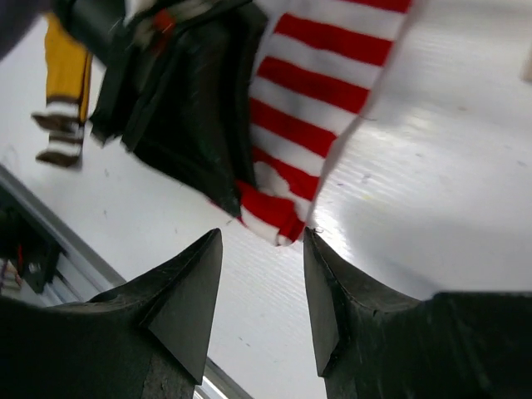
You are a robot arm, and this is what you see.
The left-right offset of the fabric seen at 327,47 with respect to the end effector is four centimetres right.
